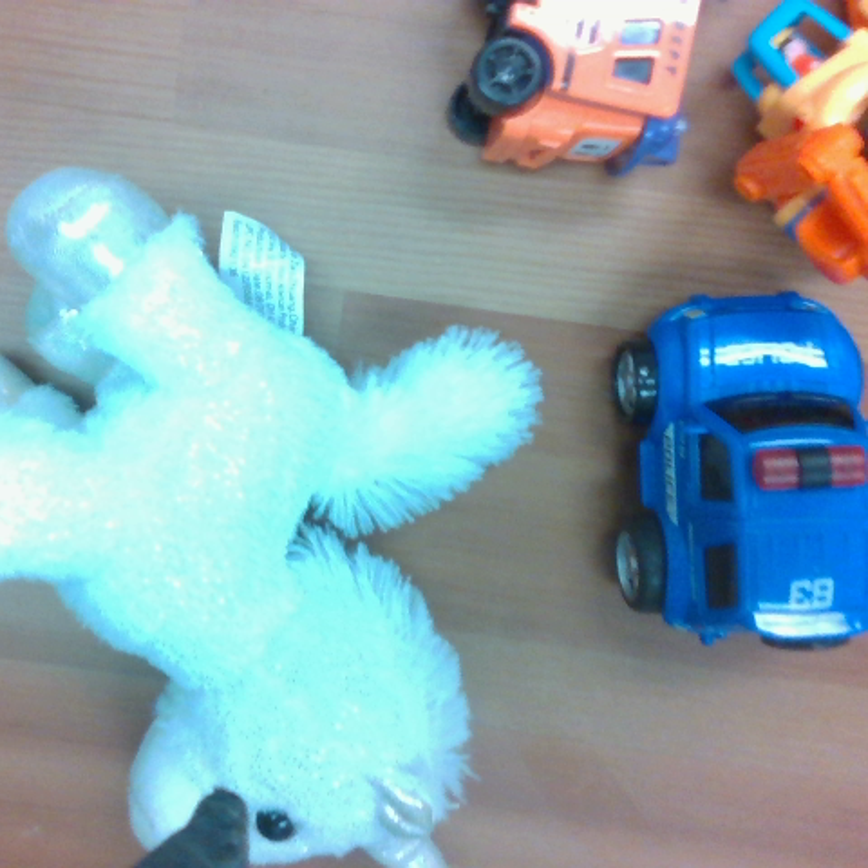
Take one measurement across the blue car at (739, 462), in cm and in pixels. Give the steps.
True span ≈ 9.5 cm
Opposite edges: (737, 298), (743, 629)
Span in pixels = √((743 − 737)² + (629 − 298)²) = 331 px
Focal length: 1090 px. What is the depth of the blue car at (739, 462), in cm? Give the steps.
Distance from the camera = focal length × true span / span in pixels = 1090 × 9.5 / 331 = 31.3 cm
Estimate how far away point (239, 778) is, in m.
0.282
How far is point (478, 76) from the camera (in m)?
0.295
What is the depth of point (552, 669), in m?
0.343
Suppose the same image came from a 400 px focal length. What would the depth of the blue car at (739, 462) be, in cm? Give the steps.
Distance from the camera = focal length × true span / span in pixels = 400 × 9.5 / 331 = 11.5 cm
